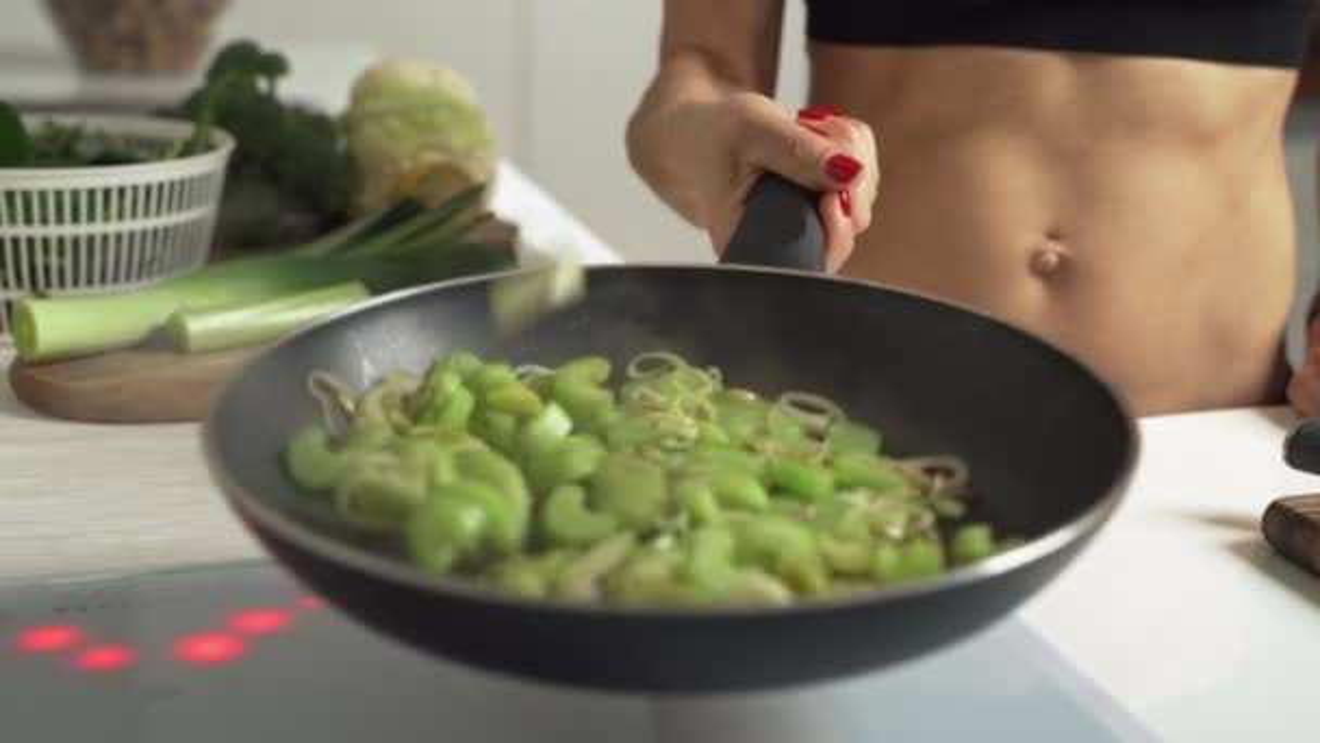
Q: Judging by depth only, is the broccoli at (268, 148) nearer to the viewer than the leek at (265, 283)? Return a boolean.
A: false
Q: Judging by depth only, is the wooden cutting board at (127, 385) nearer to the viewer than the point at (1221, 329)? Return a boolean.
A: true
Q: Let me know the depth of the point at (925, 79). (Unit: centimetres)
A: 119.9 cm
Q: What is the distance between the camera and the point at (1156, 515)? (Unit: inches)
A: 38.0 in
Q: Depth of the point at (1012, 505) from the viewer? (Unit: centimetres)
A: 83.5 cm
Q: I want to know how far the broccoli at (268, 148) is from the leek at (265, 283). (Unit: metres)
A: 0.229 m
